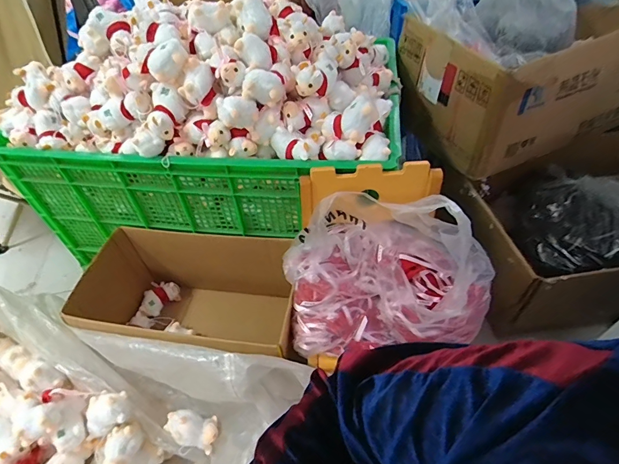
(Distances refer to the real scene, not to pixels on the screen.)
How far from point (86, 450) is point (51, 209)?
2.084ft

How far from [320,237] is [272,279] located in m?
0.395

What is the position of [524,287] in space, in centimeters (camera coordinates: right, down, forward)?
(50.5, 13.1, 90.2)

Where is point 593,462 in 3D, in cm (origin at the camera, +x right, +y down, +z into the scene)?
(13.6, 11.1, 18.5)

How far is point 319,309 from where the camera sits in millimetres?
788

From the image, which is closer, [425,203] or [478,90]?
[425,203]

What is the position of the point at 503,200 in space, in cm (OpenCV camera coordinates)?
(67.1, -11.1, 132.4)

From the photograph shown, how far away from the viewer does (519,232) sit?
120.1cm

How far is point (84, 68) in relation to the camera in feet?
2.869

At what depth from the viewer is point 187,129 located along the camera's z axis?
80.7 cm

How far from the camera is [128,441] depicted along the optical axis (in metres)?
0.769

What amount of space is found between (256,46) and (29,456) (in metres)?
0.993

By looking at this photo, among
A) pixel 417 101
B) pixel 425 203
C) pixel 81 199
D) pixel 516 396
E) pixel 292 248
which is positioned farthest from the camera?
pixel 417 101

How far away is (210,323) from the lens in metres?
1.102

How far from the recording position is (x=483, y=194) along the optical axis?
3.414 ft

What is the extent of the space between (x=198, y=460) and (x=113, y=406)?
22.1 cm

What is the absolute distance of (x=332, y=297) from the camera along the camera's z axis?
762 millimetres

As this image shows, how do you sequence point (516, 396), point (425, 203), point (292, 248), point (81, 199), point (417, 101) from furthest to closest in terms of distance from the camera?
point (417, 101), point (81, 199), point (292, 248), point (425, 203), point (516, 396)

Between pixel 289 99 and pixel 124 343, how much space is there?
2.149 ft

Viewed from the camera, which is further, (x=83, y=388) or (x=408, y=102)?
(x=408, y=102)

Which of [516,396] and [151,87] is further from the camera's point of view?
[151,87]

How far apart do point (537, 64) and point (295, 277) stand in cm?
75.4

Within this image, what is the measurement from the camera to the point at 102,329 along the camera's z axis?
794mm
